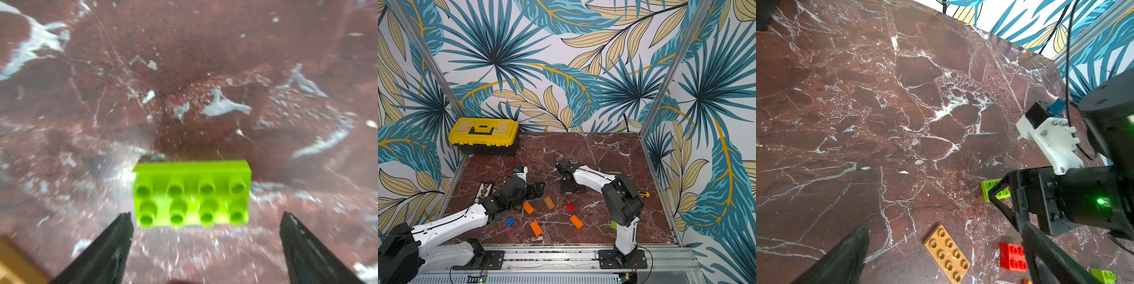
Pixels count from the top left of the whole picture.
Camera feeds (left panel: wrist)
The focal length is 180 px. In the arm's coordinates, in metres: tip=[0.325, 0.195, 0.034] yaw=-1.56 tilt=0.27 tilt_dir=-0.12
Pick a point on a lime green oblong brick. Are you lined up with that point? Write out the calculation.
Lime green oblong brick: at (191, 193)
Going straight down, the gripper lands at: (206, 220)
Offset right in the picture ~ -0.008 m
Offset up in the picture ~ 0.013 m
Picture right, in the arm's axes = (cos(yaw), sin(yaw)) = (cos(-1.56), sin(-1.56)) = (0.011, -1.000)
Picture up, in the arm's axes = (-sin(yaw), cos(yaw)) = (1.000, 0.011)
Move = offset right * picture right + offset up * picture up = -0.008 * (0.011, -1.000) + 0.013 * (1.000, 0.011) = (0.013, 0.008) m
Goal = tip + move = (0.325, 0.195) + (0.013, 0.008) = (0.338, 0.203) m
Distance to move = sqrt(0.013**2 + 0.008**2) = 0.015 m
Lined up (within 0.02 m)? 0.015 < 0.02, so yes
